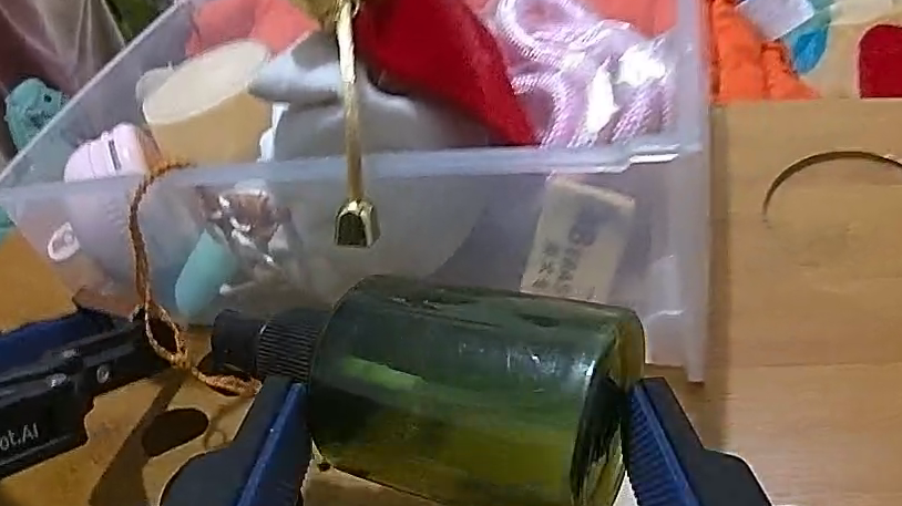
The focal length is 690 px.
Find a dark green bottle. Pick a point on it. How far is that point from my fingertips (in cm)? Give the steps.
Where the fingertips would meet: at (464, 414), depth ≈ 12.9 cm
Dark green bottle: at (481, 401), depth ≈ 10.3 cm
Forward = object depth - fingertip depth = 10.3 - 12.9 = -2.6 cm
Right of the fingertips ≈ 0.2 cm
Down from the fingertips ≈ -0.9 cm
Total distance = sqrt(forward^2 + right^2 + down^2) = sqrt((-2.6)^2 + 0.2^2 + (-0.9)^2) = 2.8 cm
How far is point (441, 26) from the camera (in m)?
0.18
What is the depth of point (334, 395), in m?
0.11
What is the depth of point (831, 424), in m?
0.15
